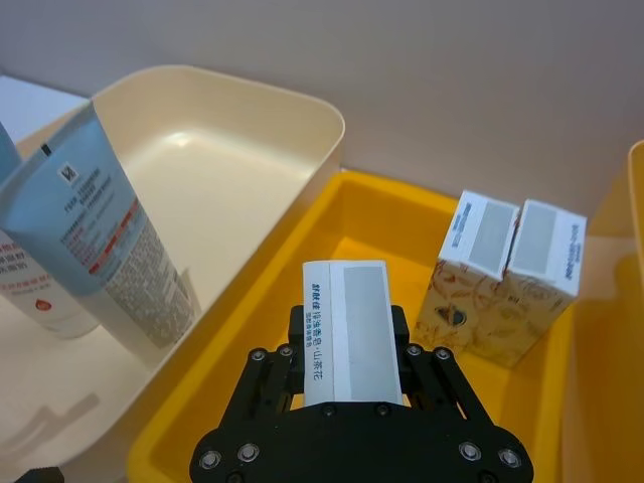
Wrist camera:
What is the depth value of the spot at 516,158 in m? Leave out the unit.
0.340
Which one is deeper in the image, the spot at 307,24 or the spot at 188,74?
spot at 188,74
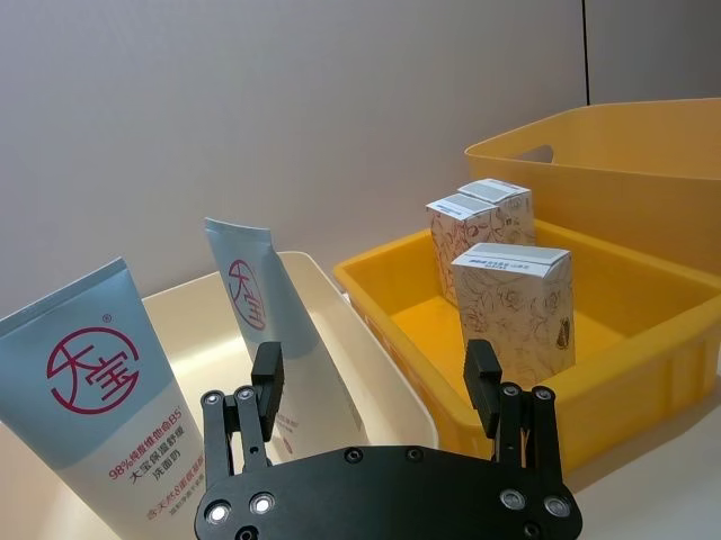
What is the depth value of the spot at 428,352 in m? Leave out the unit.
0.374
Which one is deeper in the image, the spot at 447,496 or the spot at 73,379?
spot at 73,379
